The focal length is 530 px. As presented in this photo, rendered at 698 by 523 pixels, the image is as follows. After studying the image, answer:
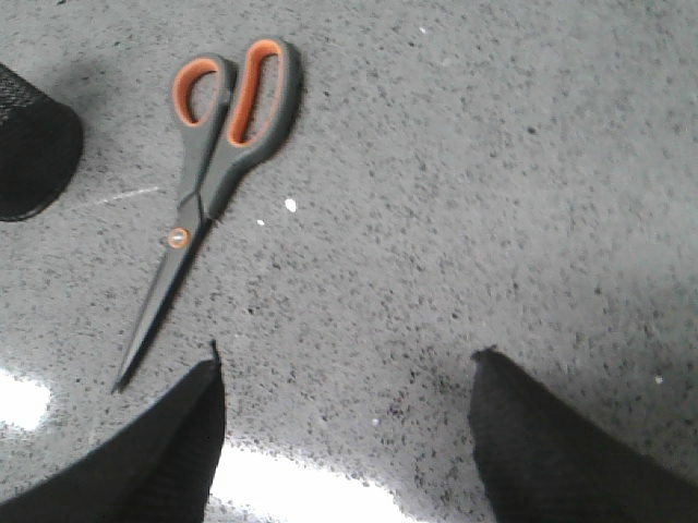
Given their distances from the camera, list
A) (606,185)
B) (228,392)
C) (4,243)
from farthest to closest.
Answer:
(4,243), (228,392), (606,185)

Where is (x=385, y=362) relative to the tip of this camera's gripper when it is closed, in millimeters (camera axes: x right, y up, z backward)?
(13, -16, -111)

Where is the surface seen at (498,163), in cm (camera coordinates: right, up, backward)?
(6.5, 3.9, -24.0)

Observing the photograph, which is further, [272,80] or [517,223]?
[272,80]

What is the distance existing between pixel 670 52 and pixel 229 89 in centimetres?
21.2

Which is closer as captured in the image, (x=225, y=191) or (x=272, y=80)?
(x=225, y=191)

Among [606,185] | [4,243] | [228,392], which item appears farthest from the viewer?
[4,243]

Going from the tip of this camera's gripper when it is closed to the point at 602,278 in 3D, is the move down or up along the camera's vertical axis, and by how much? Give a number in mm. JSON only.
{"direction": "up", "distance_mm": 21}

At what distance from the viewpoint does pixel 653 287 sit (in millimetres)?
205

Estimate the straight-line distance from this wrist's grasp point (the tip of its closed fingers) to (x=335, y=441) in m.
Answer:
0.118

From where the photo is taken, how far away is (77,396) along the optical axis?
27.2 cm

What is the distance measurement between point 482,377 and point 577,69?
190 millimetres

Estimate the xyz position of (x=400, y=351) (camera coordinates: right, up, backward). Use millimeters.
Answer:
(20, -43, -227)

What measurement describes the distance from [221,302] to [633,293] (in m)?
0.181

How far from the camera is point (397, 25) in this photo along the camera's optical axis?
28.3 centimetres

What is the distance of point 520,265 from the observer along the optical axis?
22.3 centimetres

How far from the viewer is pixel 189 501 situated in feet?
0.291

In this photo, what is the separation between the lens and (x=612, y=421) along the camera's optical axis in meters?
0.195

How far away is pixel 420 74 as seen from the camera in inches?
10.59

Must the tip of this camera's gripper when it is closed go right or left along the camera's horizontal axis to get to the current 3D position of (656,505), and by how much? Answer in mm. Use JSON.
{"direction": "right", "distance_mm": 34}

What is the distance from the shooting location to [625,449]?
0.077m

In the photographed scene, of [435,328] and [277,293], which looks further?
[277,293]

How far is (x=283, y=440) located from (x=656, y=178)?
18.9 cm

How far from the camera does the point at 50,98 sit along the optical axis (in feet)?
1.084

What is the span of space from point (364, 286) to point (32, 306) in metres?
0.194

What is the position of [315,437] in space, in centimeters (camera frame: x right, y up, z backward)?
(-1.6, -7.9, -22.7)

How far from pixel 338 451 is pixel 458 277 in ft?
0.291
